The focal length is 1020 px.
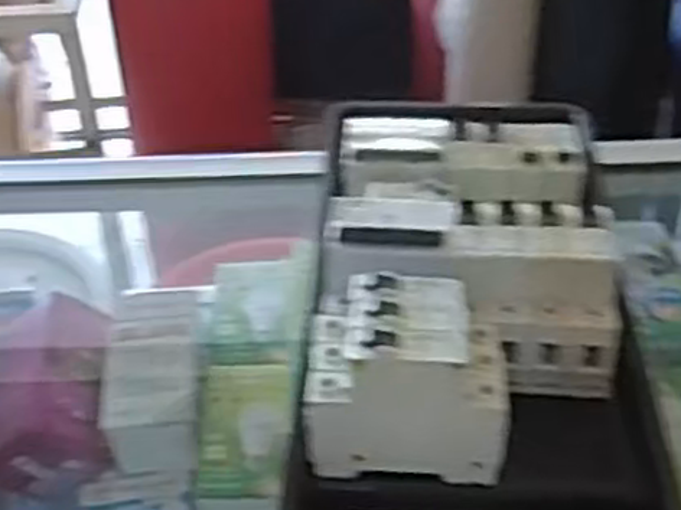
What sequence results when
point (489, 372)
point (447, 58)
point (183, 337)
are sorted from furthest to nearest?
point (447, 58) > point (183, 337) > point (489, 372)

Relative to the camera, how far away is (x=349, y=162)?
55.4 cm

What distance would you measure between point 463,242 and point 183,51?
123.0 cm

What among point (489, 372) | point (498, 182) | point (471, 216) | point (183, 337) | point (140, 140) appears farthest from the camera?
point (140, 140)

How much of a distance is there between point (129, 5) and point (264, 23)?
0.740 feet

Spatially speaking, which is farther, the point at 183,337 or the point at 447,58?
the point at 447,58

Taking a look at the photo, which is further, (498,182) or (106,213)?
(106,213)

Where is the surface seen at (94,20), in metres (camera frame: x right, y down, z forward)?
(-0.488, -0.465, 1.999)

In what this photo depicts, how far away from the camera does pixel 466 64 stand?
4.582 feet

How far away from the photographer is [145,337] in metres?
0.638

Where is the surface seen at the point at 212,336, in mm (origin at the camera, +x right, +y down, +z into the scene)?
(-84, 53, 670)

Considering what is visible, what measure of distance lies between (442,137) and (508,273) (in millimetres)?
137

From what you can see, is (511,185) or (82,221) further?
(82,221)

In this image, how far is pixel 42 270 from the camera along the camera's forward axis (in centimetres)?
112.5

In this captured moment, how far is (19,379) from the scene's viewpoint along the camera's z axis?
633 millimetres

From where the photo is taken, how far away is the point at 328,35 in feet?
5.792

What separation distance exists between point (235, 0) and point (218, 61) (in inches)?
4.24

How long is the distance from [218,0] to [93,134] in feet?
1.026

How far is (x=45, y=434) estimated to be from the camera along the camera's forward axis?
1.976ft

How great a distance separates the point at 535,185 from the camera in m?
0.544

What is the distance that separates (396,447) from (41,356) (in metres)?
0.308

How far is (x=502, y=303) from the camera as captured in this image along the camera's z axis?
1.492 ft

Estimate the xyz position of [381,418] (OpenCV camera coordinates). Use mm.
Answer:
(16, 65, 407)
